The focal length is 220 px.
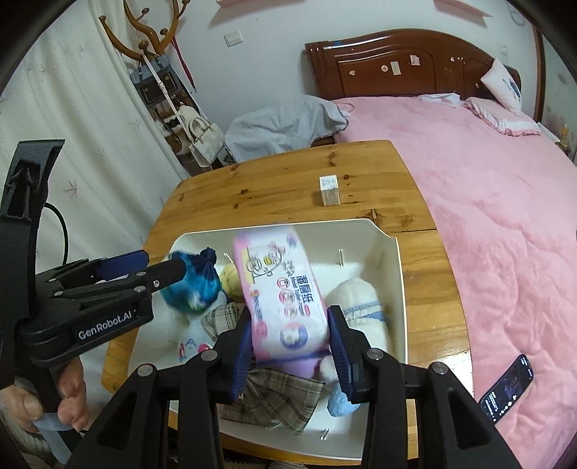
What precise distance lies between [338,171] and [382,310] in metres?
0.328

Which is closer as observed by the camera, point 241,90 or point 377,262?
point 377,262

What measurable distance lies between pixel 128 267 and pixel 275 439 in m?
0.204

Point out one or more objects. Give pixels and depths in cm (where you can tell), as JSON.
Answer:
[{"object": "white plush", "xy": [360, 303], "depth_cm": 19.7}, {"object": "pink wet-wipe pack", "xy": [278, 288], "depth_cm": 10.8}, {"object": "bin", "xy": [397, 274], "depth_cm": 19.5}, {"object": "phone", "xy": [508, 389]}]

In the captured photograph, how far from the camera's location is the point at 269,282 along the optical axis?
11.0 cm

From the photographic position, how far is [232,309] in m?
0.195

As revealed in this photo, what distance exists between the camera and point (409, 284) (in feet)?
0.868

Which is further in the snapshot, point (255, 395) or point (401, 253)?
point (401, 253)

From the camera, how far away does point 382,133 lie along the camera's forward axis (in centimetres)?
69.8

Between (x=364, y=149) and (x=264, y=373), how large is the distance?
0.502 meters

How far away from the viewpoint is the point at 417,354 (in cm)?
21.1

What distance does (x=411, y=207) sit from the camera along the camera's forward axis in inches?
13.20

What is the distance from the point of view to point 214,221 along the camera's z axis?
44.6 cm

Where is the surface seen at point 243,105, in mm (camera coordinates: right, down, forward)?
(-280, -856, 1046)

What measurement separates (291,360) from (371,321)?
11.6 cm

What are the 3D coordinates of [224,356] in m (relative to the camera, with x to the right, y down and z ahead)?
(-0.025, 0.038, 0.075)

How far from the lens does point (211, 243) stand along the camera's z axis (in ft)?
1.033
